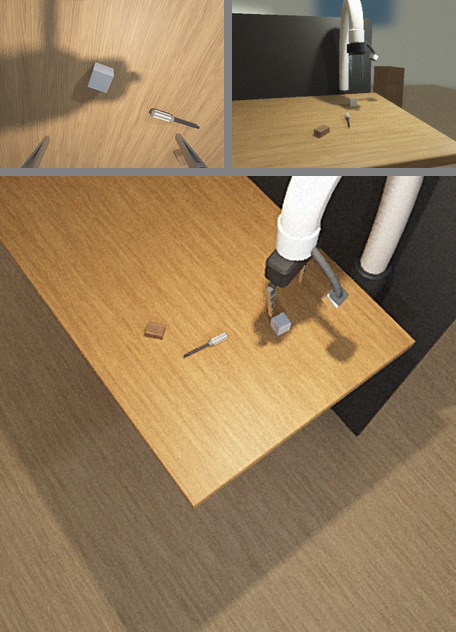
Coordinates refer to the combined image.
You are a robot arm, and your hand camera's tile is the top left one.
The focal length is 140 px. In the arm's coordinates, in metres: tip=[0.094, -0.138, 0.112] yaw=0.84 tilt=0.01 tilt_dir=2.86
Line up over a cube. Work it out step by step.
Cube: at (101, 77)
Going straight down, the gripper lands at: (111, 77)
Gap right in the image: about -0.016 m
Gap up in the image: about -0.001 m
Image right, in the arm's axes = (cos(yaw), sin(yaw)) = (cos(0.84), sin(0.84)) = (0.667, 0.745)
Image up, in the arm's axes = (-sin(yaw), cos(yaw)) = (-0.745, 0.667)
Move = gap right * image right + gap up * image up = -0.016 * (0.667, 0.745) + (-0.001) * (-0.745, 0.667) = (-0.010, -0.013) m
Target = tip + move = (0.094, -0.138) + (-0.010, -0.013) = (0.084, -0.151) m
Length of the move = sqrt((-0.010)^2 + (-0.013)^2) = 0.016 m
Already lined up (within 0.02 m)? 0.016 < 0.02, so yes
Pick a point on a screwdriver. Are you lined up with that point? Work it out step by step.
Screwdriver: at (169, 118)
Going straight down, the gripper lands at: (111, 77)
Gap right in the image: about 0.109 m
Gap up in the image: about -0.097 m
Image right, in the arm's axes = (cos(yaw), sin(yaw)) = (cos(0.84), sin(0.84)) = (0.667, 0.745)
Image up, in the arm's axes = (-sin(yaw), cos(yaw)) = (-0.745, 0.667)
Move = gap right * image right + gap up * image up = 0.109 * (0.667, 0.745) + (-0.097) * (-0.745, 0.667) = (0.145, 0.017) m
Target = tip + move = (0.094, -0.138) + (0.145, 0.017) = (0.239, -0.121) m
Length of the move = sqrt(0.145^2 + 0.017^2) = 0.146 m
Lined up (within 0.02 m)? 0.146 >= 0.02, so no
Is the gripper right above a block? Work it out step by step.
Block: at (180, 157)
Going straight down, the gripper lands at: (111, 77)
Gap right in the image: about 0.154 m
Gap up in the image: about -0.211 m
Image right, in the arm's axes = (cos(yaw), sin(yaw)) = (cos(0.84), sin(0.84)) = (0.667, 0.745)
Image up, in the arm's axes = (-sin(yaw), cos(yaw)) = (-0.745, 0.667)
Move = gap right * image right + gap up * image up = 0.154 * (0.667, 0.745) + (-0.211) * (-0.745, 0.667) = (0.260, -0.026) m
Target = tip + move = (0.094, -0.138) + (0.260, -0.026) = (0.354, -0.164) m
Length of the move = sqrt(0.260^2 + (-0.026)^2) = 0.261 m
Lined up (within 0.02 m)? 0.261 >= 0.02, so no
